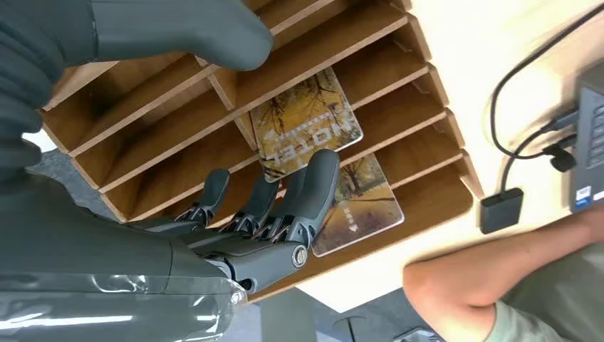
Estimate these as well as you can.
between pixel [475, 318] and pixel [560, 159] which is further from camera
pixel [475, 318]
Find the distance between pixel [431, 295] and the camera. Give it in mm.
~378 mm
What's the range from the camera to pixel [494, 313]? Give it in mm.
~370 mm
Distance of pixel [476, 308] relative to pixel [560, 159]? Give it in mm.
~196 mm
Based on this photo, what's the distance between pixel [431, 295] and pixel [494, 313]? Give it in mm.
~74 mm
